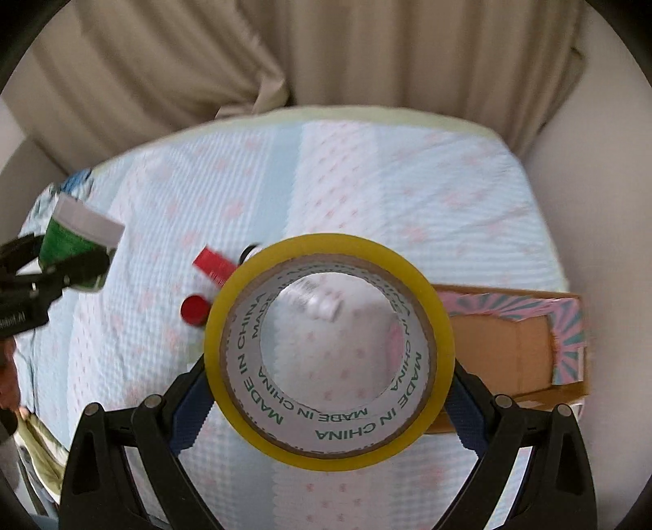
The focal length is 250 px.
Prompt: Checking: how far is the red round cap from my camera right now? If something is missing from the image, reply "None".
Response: The depth of the red round cap is 34.8 cm.

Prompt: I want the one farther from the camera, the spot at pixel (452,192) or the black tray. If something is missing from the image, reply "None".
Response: None

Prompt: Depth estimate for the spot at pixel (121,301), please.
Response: The depth of the spot at pixel (121,301) is 39.1 cm.

